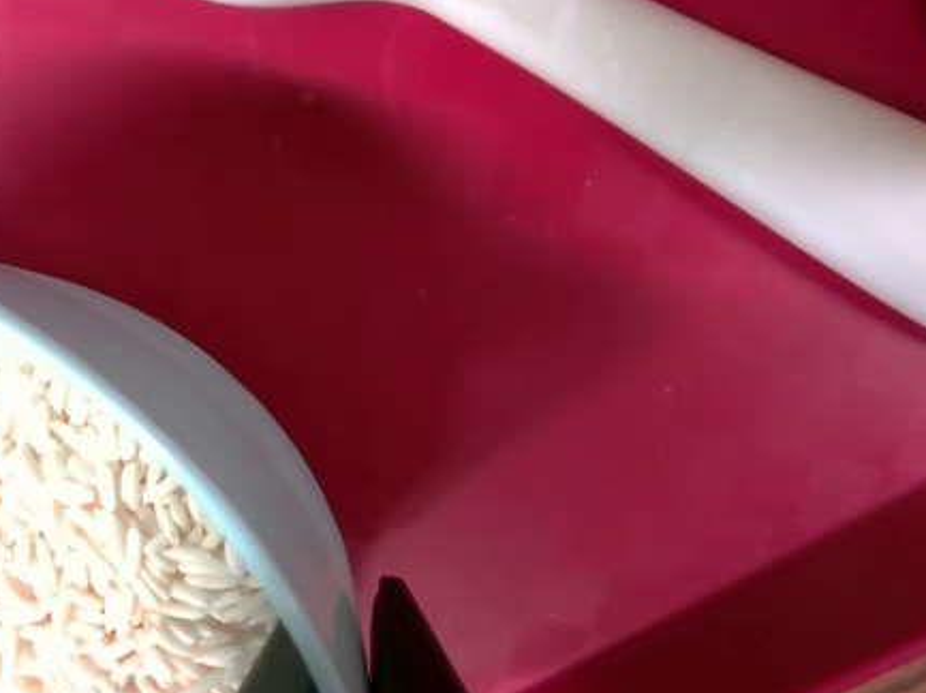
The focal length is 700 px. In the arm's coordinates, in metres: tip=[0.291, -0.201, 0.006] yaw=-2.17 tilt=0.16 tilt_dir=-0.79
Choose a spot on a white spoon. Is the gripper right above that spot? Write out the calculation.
White spoon: pixel (897, 202)
Going straight down, the gripper lands at: (354, 555)
Error right in the picture ≈ 0.069 m
Error up in the picture ≈ 0.055 m
Picture right, in the arm's axes = (cos(yaw), sin(yaw)) = (cos(-2.17), sin(-2.17)) = (-0.564, -0.826)
Picture up, in the arm's axes = (-sin(yaw), cos(yaw)) = (0.826, -0.564)
Move = error right × picture right + error up × picture up = 0.069 × (-0.564, -0.826) + 0.055 × (0.826, -0.564) = (0.007, -0.088) m
Target = tip + move = (0.291, -0.201) + (0.007, -0.088) = (0.298, -0.289) m
Length of the move = √(0.007² + (-0.088)²) = 0.088 m
Lined up (within 0.02 m)? 0.088 ≥ 0.02, so no
